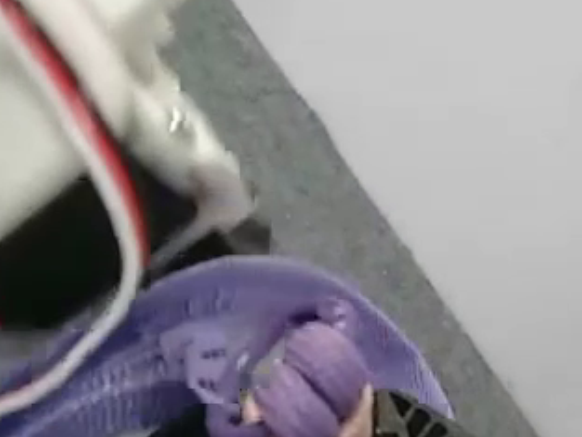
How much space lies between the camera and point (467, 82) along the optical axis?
50.0cm

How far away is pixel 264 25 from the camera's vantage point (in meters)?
0.595

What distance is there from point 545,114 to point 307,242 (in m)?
0.158

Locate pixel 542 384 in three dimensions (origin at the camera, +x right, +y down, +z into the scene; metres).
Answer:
(0.155, 0.102, 0.504)

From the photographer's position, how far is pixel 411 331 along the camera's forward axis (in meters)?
0.505

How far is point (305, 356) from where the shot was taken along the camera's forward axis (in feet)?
0.347

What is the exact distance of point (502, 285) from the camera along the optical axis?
508 mm

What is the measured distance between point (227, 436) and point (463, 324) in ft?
1.452

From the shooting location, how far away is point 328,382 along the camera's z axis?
106 mm

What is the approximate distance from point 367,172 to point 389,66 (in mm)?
72

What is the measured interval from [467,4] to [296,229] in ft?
0.549

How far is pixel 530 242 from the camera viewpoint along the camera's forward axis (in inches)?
19.34

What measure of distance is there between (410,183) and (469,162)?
46 mm

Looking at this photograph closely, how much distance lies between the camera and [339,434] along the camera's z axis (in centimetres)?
10.7

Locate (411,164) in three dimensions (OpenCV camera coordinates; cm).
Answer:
(7.8, -3.5, 53.6)

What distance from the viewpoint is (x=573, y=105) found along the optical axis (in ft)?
1.505

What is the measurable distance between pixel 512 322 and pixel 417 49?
18.0 centimetres

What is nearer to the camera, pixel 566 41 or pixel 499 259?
pixel 566 41

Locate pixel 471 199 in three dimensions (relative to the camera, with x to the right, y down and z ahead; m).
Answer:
(0.112, -0.012, 0.513)
